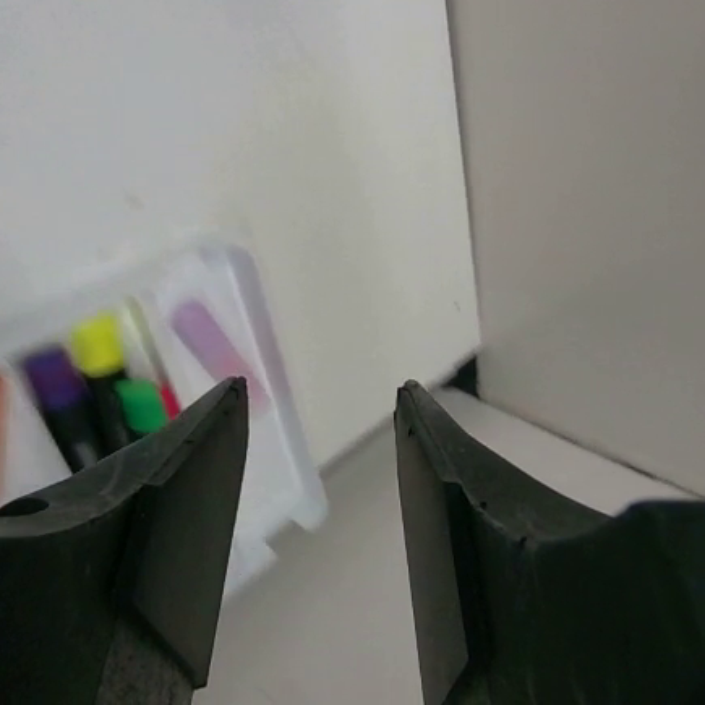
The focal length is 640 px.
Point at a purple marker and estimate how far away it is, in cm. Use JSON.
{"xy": [62, 397], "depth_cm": 38.0}
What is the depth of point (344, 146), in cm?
48.4
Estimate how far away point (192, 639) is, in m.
0.098
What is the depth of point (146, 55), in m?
0.372
